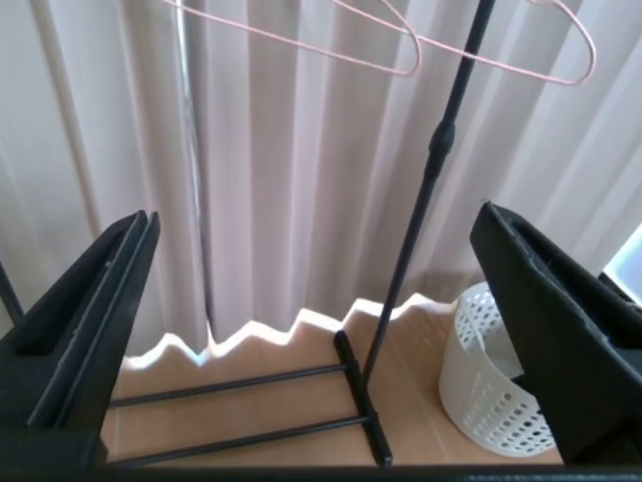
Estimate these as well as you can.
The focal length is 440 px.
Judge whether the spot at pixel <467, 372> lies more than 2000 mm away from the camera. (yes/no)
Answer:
No.
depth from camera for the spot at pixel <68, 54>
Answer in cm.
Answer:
Roughly 69.9 cm.
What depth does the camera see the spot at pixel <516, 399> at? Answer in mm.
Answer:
Roughly 985 mm.
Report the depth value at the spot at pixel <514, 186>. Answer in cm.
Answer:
Roughly 122.9 cm.
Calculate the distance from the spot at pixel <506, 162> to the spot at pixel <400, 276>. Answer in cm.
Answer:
Roughly 46.3 cm.
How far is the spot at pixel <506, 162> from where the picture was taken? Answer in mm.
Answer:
Roughly 1158 mm.
